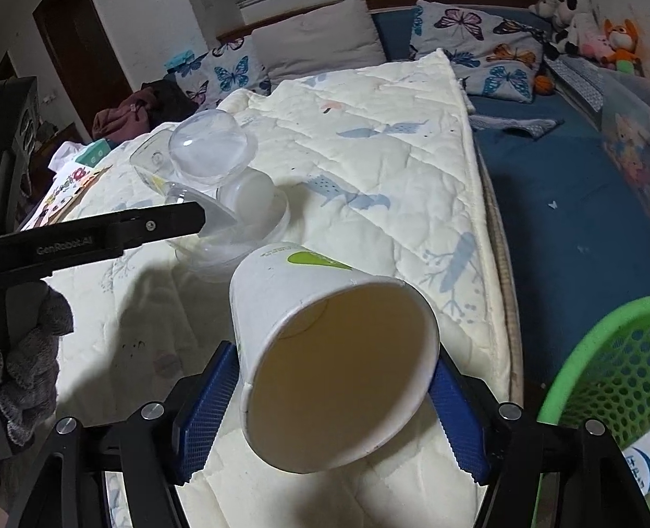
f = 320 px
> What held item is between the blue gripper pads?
Cup
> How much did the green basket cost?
I can't tell the green basket's price from a photo.
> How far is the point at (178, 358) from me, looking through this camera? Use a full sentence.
The distance between the lens and the point at (178, 358) is 181mm.
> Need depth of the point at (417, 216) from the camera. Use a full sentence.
The distance between the lens and the point at (417, 216) is 208mm.
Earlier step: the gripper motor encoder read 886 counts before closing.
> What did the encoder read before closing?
886 counts
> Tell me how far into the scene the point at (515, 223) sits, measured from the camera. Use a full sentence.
The z-distance from the camera to the point at (515, 223) is 571mm.
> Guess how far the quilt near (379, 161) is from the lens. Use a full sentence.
The z-distance from the camera to the quilt near (379, 161) is 265mm.
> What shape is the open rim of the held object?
Round, slightly oval
